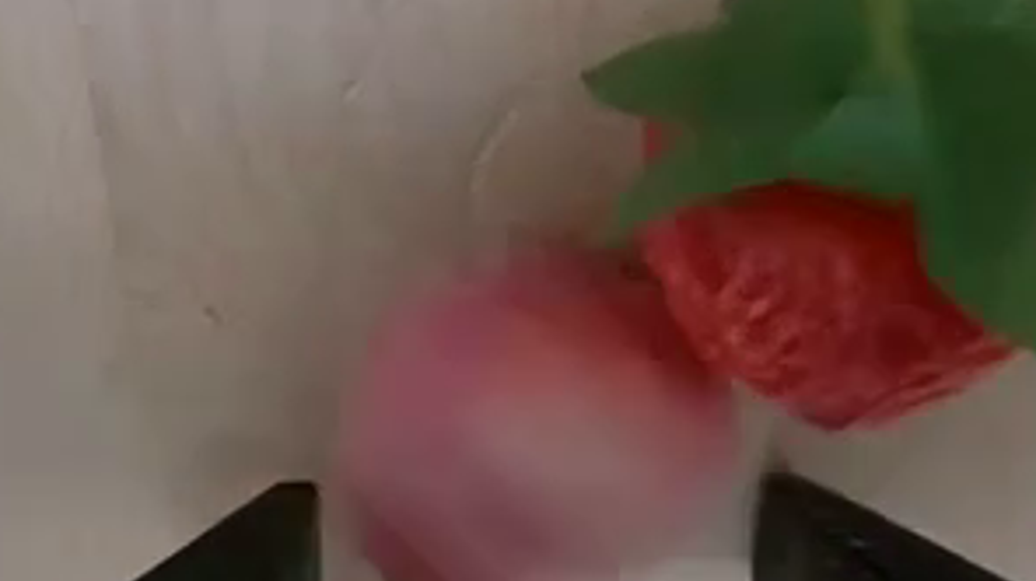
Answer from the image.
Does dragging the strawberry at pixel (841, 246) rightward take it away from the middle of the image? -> yes
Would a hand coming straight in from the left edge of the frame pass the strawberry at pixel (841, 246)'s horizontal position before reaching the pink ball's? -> no
